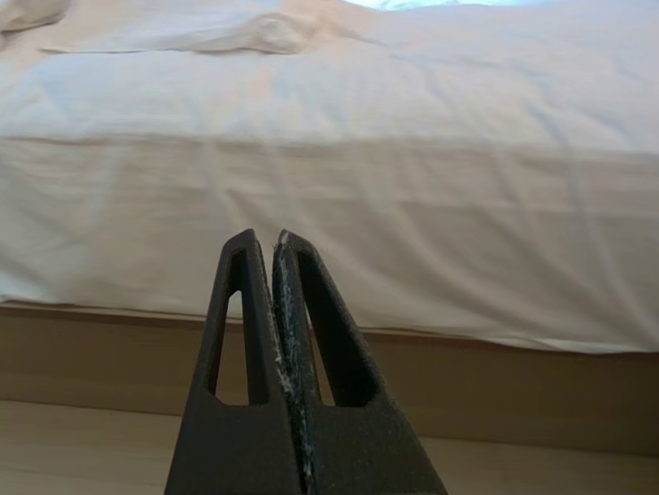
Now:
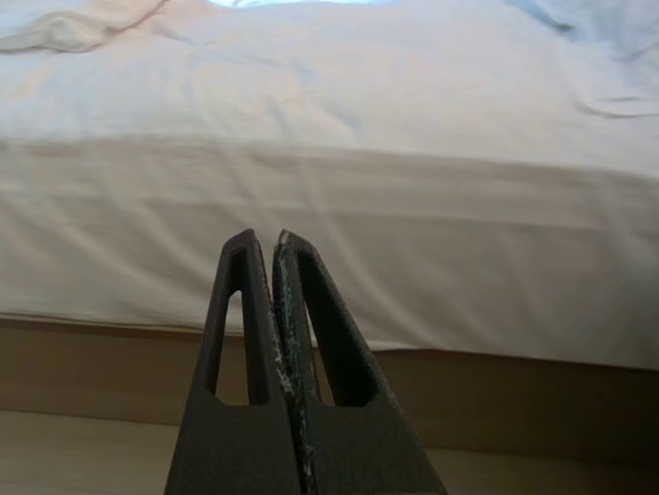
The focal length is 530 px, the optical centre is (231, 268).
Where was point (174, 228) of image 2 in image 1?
[426, 231]
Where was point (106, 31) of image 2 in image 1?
[307, 33]
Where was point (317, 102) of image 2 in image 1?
[572, 105]
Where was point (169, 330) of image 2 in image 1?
[388, 333]
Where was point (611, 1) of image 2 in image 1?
out of view
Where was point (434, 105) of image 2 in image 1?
out of view
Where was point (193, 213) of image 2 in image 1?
[449, 216]
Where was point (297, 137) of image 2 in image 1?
[566, 139]
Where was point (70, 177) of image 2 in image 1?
[323, 179]
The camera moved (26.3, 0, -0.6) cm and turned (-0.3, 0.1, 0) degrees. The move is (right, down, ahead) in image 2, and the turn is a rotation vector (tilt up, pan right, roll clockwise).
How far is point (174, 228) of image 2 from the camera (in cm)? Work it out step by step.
Same point in image 1: (426, 231)
Lens distortion: small
Without the rotation = (426, 231) rotated by (0.3, -0.1, 0) degrees = (425, 228)
Shift in x = 425 − 174 = 251 px
Pixels from centre = 425 − 231 = 194 px
Depth = (focal length × move right − pixels from centre × move ahead) / shift = (530 × 26.3 − 194 × (-0.6)) / 251 = (13939 − (-116.4)) / 251 = 14055.4 / 251 = 56.0 cm
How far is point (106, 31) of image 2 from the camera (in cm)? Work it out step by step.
Same point in image 1: (307, 33)
Lens distortion: small
Without the rotation = (307, 33) rotated by (0.3, -0.1, 0) degrees = (306, 30)
Shift in x = 306 − 106 = 200 px
Pixels from centre = 306 − 231 = 75 px
Depth = (focal length × move right − pixels from centre × move ahead) / shift = (530 × 26.3 − 75 × (-0.6)) / 200 = (13939 − (-45)) / 200 = 13984 / 200 = 69.9 cm
